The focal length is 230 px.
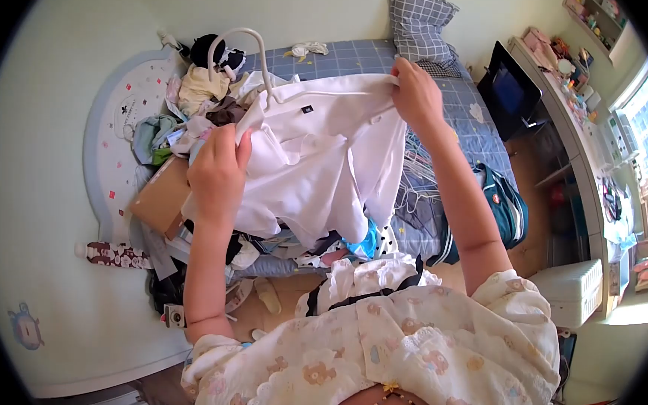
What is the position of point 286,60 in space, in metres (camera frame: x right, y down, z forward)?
(-0.262, -0.981, 1.362)

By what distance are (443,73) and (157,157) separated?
1.84 metres

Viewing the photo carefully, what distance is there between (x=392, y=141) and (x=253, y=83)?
1142mm

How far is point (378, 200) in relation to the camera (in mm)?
756

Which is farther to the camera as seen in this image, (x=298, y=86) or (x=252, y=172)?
(x=252, y=172)

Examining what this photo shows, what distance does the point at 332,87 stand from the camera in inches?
11.36

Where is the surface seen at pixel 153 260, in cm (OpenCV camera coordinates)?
(-87.2, 29.5, 91.1)

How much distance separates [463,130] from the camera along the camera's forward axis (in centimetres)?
109.6

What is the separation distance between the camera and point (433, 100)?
284 millimetres

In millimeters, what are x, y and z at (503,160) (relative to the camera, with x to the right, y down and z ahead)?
(1065, -249, 1043)

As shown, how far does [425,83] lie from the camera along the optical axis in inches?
10.94

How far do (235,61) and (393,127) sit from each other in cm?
143.2

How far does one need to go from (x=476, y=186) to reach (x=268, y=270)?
932 millimetres

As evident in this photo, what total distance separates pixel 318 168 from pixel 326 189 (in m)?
0.09

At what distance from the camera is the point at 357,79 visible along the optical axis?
0.957 feet

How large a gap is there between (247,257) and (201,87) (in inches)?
43.19

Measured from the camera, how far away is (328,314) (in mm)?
345

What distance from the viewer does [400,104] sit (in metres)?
0.31

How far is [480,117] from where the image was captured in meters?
1.15
